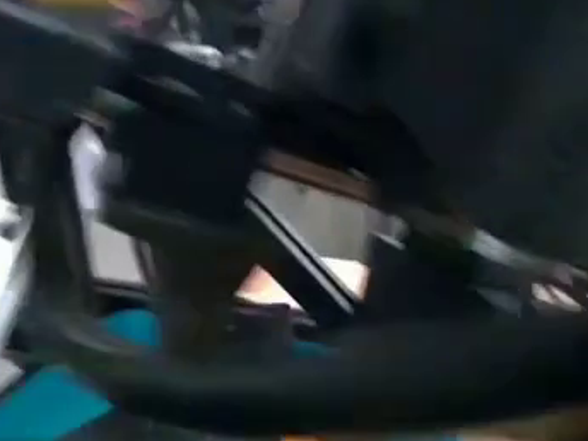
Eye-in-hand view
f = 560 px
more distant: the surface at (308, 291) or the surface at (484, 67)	The surface at (308, 291).
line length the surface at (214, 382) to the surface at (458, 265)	7.9 cm.
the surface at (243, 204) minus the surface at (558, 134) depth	3.6 cm.
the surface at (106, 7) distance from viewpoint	8.4 cm.
